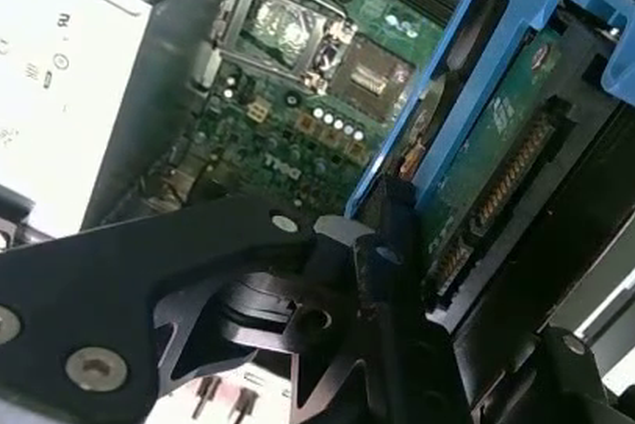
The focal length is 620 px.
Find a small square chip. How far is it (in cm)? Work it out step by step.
Location: (369, 82)
Opposite edges: (356, 107), (388, 51)
Span in the image = √((388 - 356)² + (107 - 51)²) = 64 px
Real span ≈ 4.0 cm
Depth = focal length · real span / span in the image = 620 · 4.0 / 64 = 38.8 cm
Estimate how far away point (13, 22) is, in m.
0.244
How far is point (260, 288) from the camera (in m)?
0.108
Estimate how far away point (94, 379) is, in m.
0.067
